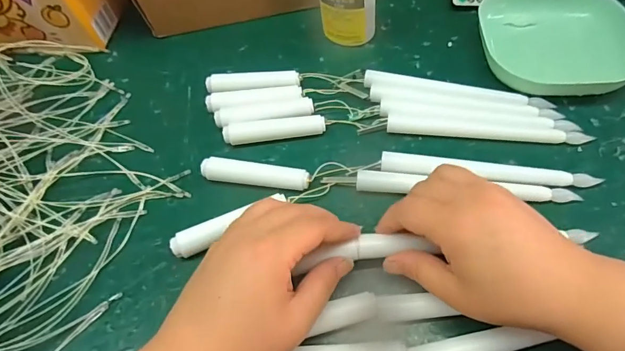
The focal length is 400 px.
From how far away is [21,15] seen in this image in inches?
17.26

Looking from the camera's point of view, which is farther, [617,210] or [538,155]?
[538,155]

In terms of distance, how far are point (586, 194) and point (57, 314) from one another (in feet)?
1.338

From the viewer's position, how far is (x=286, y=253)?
23.9cm

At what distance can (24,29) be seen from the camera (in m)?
0.456

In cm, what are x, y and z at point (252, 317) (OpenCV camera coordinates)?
(-3.1, 7.6, 22.6)

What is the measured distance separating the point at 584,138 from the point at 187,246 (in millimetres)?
337

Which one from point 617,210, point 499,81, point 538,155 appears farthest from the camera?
point 499,81

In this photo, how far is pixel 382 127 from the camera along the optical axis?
35.8 cm

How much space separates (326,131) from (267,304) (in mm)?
183

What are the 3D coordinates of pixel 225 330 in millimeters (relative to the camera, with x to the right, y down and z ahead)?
(-44, 80, 219)

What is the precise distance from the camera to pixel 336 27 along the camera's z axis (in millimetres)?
414

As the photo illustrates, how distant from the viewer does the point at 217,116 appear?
37.7cm

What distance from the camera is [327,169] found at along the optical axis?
0.342 meters

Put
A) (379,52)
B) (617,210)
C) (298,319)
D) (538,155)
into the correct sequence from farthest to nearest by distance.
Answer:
(379,52) > (538,155) > (617,210) > (298,319)

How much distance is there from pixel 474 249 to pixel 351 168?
139 millimetres

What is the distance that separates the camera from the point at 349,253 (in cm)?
27.9

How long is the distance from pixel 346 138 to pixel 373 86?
0.058 meters

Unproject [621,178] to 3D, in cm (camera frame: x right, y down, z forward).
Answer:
(25.3, 0.3, 31.0)

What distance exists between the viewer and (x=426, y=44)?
42.0 centimetres

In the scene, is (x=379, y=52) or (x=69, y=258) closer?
(x=69, y=258)

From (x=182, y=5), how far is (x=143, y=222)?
237 mm
